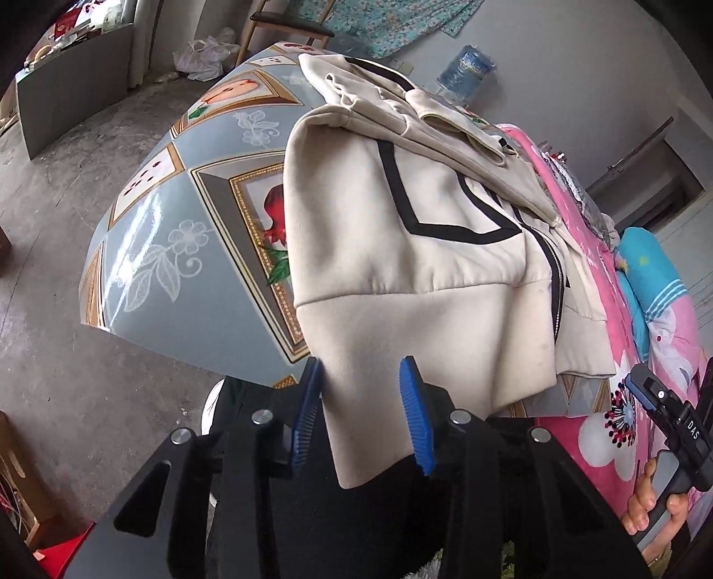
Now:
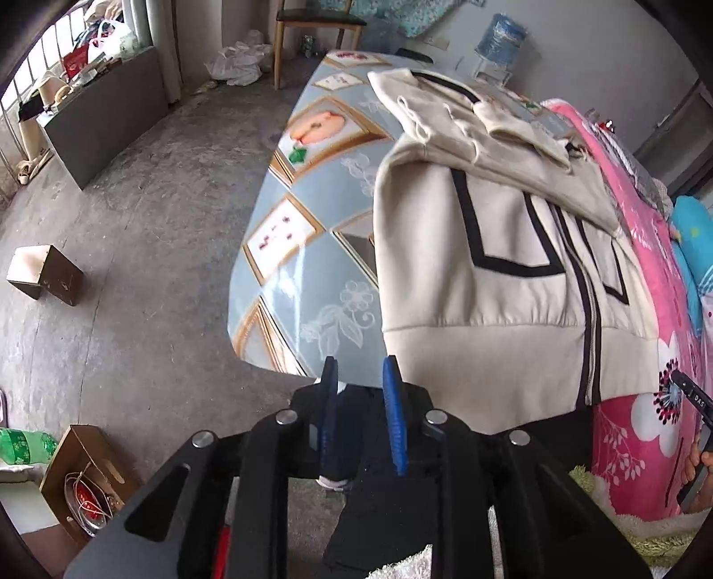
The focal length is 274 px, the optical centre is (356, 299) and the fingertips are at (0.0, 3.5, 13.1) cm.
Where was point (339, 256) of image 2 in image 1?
[187, 195]
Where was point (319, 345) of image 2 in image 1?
[127, 290]
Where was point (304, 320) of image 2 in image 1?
[123, 262]
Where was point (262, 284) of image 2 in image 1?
[109, 228]
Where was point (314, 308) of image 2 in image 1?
[138, 249]
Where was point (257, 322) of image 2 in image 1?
[92, 270]
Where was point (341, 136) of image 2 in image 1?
[245, 96]
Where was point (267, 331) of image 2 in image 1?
[94, 279]
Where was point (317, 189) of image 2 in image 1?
[197, 137]
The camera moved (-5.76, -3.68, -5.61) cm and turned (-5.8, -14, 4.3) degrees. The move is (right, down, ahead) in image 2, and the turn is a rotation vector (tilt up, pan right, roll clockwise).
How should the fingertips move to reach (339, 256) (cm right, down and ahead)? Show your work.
In image 1: (187, 195)
Lens distortion: too large to triangulate
Estimated depth ≈ 19.8 cm
Right of the camera = (x − centre x) × depth ÷ focal length = (339 − 356) × 19.8 ÷ 274 = -1.2 cm
Down from the camera = (y − centre y) × depth ÷ focal length = (256 − 299) × 19.8 ÷ 274 = -3.1 cm
Offset = (right, down, depth) − fingertips = (-1.2, -3.1, 19.8) − (0.0, 3.5, 13.1) = (-1.2, -6.6, 6.7) cm
Between the fingers? no
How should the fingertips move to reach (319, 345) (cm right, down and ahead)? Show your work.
In image 1: (127, 290)
Lens distortion: too large to triangulate
Estimated depth ≈ 17.5 cm
Right of the camera = (x − centre x) × depth ÷ focal length = (319 − 356) × 17.5 ÷ 274 = -2.4 cm
Down from the camera = (y − centre y) × depth ÷ focal length = (345 − 299) × 17.5 ÷ 274 = 2.9 cm
Offset = (right, down, depth) − fingertips = (-2.4, 2.9, 17.5) − (0.0, 3.5, 13.1) = (-2.4, -0.6, 4.4) cm
Between the fingers? no
